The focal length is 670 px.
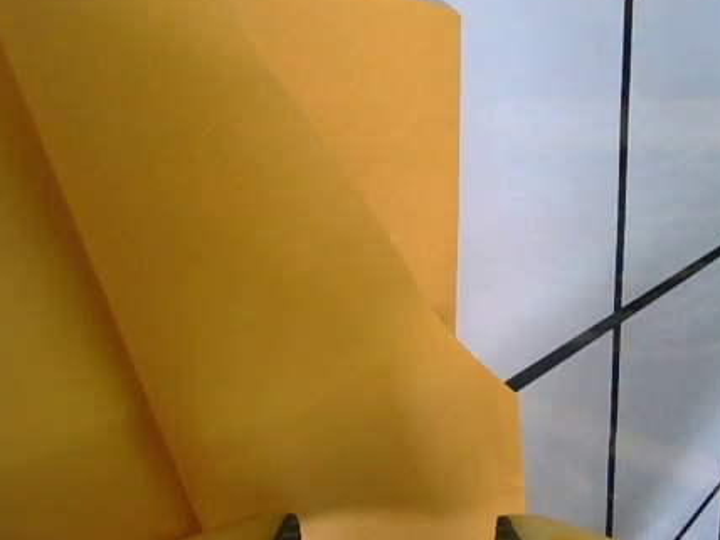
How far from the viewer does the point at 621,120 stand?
14.7cm

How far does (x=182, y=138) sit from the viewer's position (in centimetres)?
7.2

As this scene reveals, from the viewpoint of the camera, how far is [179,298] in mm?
75

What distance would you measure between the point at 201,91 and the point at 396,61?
0.034 m

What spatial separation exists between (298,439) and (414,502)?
26mm

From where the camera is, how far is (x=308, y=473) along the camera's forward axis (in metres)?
0.091

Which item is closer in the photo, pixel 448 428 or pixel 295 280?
pixel 295 280

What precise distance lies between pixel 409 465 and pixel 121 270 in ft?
0.176

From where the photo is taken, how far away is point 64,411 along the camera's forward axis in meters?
0.071

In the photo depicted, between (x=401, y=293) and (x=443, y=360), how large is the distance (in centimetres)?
1.4

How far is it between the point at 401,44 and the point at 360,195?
0.079 ft

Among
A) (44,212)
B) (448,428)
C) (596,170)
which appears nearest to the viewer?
(44,212)

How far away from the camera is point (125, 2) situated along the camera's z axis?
0.066 meters

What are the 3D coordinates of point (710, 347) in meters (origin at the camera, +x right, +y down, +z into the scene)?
(0.116, 0.026, 0.214)

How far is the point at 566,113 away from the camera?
131mm

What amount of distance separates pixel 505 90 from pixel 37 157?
7.8 centimetres

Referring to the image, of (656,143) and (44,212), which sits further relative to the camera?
(656,143)

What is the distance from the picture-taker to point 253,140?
0.077 m

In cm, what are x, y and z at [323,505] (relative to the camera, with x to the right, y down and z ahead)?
(-0.5, 3.4, 9.4)

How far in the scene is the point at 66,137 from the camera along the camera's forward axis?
65mm

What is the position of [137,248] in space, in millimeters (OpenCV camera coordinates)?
(-23, -2, 71)

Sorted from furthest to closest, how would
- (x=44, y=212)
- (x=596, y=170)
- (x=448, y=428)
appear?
(x=596, y=170) > (x=448, y=428) > (x=44, y=212)

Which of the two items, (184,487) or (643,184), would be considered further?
(643,184)
